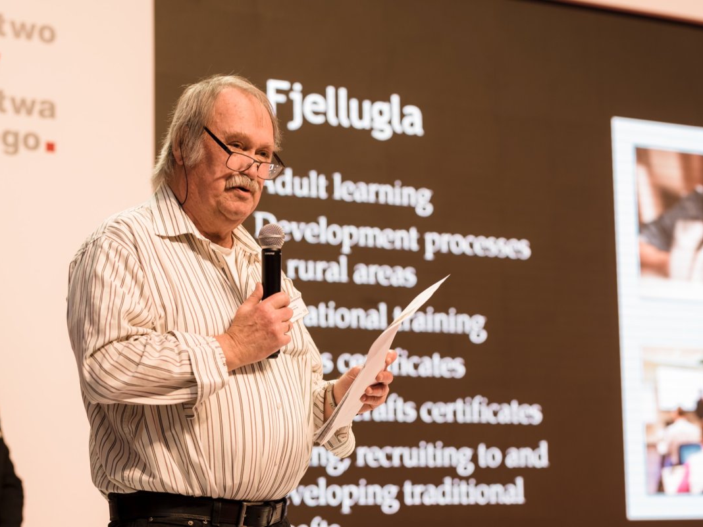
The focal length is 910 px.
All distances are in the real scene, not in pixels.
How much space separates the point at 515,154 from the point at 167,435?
9.39ft

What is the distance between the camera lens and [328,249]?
3.79m

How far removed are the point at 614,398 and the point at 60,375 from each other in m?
2.51

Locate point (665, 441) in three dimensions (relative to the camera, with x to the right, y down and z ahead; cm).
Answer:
(149, 84, 435)

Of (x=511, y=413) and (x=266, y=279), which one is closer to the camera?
(x=266, y=279)

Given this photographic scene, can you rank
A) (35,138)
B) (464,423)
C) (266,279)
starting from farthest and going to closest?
(464,423)
(35,138)
(266,279)

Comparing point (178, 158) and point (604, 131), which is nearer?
point (178, 158)

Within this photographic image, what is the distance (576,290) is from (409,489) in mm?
1253

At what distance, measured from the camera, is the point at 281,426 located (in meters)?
1.92

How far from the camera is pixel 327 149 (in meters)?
3.87

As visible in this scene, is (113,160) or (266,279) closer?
(266,279)

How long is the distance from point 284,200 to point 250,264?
1.61 m

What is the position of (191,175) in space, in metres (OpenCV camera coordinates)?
(-0.36, -0.20, 2.04)

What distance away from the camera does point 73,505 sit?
3215 millimetres

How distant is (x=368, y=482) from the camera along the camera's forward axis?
3.75 m

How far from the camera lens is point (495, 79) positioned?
14.1ft

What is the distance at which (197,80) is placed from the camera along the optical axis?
366 cm

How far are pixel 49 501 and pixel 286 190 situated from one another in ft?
4.88

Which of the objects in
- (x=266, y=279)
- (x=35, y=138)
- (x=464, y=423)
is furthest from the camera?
(x=464, y=423)

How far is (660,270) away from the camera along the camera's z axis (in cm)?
447

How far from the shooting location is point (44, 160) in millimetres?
3326

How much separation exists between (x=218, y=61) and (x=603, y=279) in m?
2.06

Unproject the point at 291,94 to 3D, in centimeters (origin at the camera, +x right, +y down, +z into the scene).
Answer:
(-25, -71, 383)
